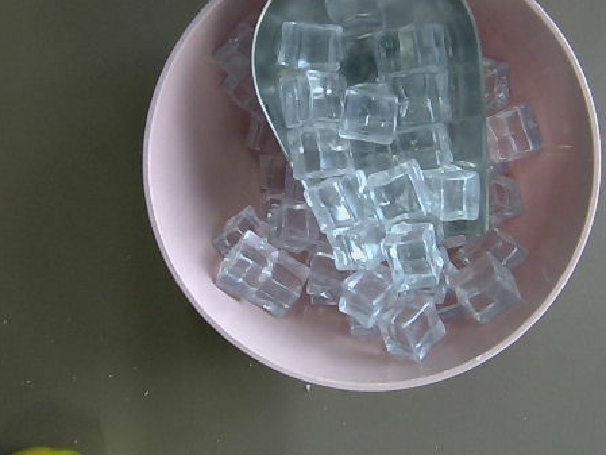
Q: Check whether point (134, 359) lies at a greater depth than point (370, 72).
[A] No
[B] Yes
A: B
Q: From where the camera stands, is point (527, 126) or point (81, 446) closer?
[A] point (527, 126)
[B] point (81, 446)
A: A
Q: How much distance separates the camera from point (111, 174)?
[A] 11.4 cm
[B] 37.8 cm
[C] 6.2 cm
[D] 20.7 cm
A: B
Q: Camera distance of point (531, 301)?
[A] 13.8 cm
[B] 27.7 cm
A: B
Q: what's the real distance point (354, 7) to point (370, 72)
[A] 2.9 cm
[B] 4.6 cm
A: A
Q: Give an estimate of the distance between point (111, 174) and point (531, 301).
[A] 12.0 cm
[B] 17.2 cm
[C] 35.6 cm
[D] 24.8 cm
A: D
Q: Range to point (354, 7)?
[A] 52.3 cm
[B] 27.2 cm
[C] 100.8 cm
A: B
